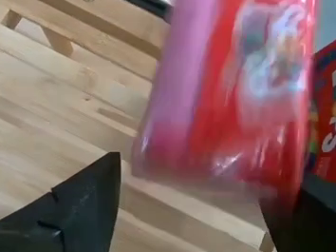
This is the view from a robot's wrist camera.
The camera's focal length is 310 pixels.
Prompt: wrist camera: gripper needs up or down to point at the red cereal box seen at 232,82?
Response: up

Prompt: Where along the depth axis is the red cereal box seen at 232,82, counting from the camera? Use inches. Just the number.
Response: 3.1

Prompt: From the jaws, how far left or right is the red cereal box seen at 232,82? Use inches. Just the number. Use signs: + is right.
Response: +0.3

